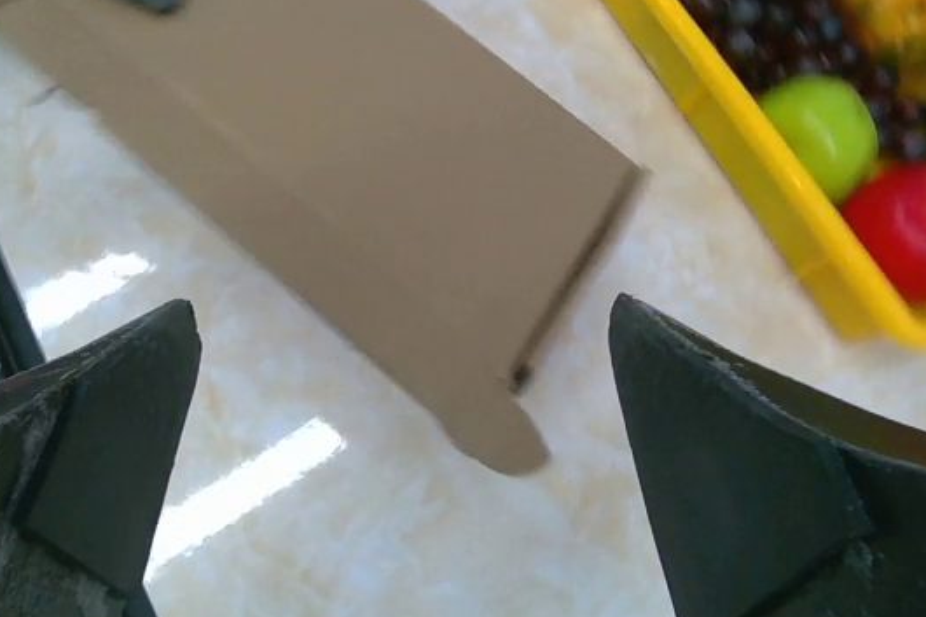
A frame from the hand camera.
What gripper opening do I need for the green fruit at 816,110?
4.8cm.
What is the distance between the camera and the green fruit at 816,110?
37.6cm.
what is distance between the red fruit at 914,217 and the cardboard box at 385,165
29.6cm.
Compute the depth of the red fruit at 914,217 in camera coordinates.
35.3cm.
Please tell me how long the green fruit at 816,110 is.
6.8cm.
